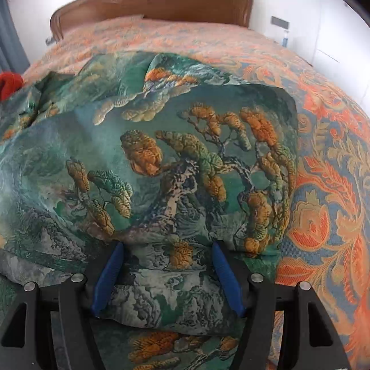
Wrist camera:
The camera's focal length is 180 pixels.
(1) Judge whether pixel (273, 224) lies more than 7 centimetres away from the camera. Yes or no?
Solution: Yes
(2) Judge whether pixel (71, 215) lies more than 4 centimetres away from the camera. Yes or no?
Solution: Yes
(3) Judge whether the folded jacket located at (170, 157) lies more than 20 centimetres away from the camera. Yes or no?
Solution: No
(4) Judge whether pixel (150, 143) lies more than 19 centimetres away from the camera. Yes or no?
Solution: No
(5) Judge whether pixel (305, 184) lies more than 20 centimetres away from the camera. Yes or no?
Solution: No
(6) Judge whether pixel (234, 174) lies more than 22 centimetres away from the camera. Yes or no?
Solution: No
